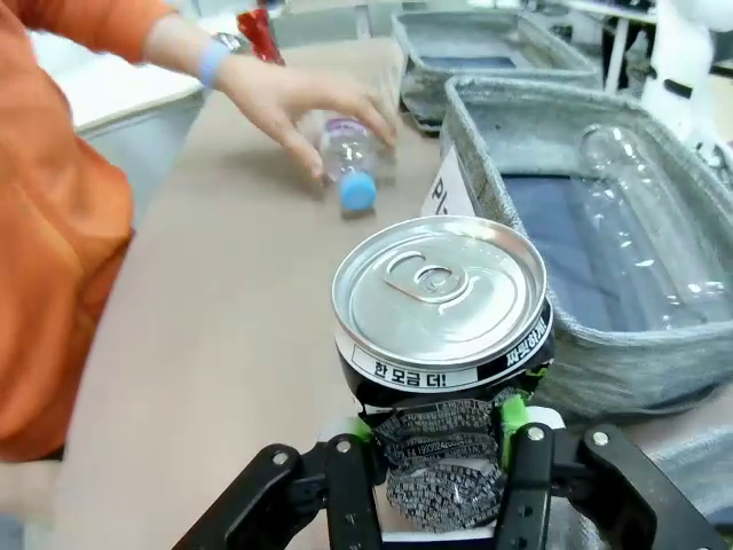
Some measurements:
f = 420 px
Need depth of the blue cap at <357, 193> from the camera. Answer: The camera sees the blue cap at <357, 193> at a depth of 35.1 centimetres.
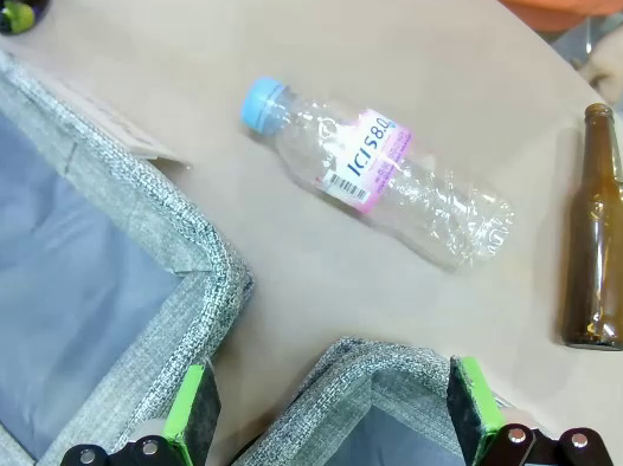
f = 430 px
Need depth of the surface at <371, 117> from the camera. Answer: The camera sees the surface at <371, 117> at a depth of 22.7 centimetres.
